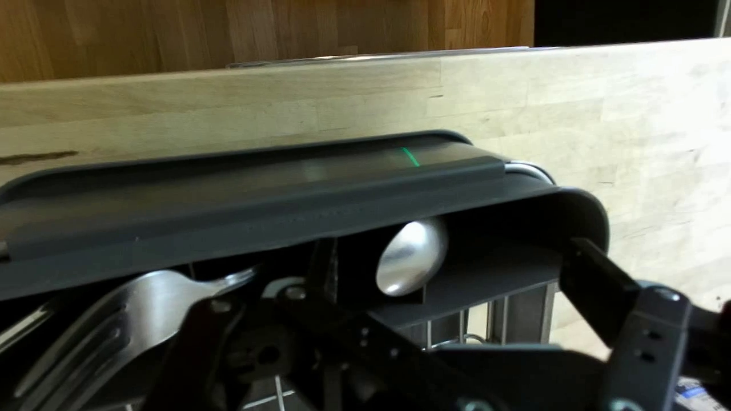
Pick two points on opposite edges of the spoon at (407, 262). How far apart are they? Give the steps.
Actual size ≈ 4.1 cm
Edges: (380, 290), (444, 226)
Apparent size = √((444 - 380)² + (290 - 226)²) = 91 px
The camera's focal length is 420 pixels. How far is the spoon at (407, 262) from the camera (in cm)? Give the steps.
Distance = focal length × actual size / apparent size = 420 × 4.1 / 91 = 18.9 cm
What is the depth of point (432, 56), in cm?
31.3
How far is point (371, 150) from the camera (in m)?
0.254
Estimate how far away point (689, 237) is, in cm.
52.4
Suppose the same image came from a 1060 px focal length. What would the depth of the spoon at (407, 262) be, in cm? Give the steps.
Distance = focal length × actual size / apparent size = 1060 × 4.1 / 91 = 47.8 cm
